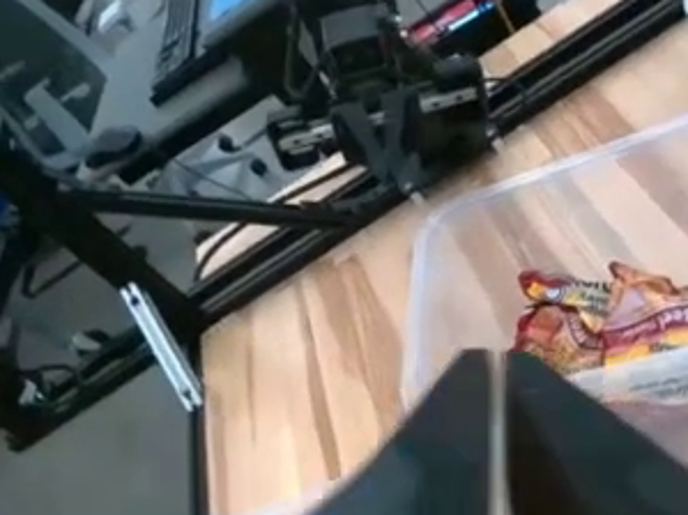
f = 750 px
the spot at pixel (323, 366) distance from lens = 76.5 cm.
distance camera to the spot at pixel (311, 437) = 70.9 cm.
the spot at pixel (465, 412) camera distance = 8.2 cm.
foreground pick, the spot at pixel (677, 385) vs the spot at pixel (597, 240) = The spot at pixel (677, 385).
depth at the spot at pixel (323, 44) = 61.8 cm.
the spot at pixel (608, 456) depth value = 7.0 cm.
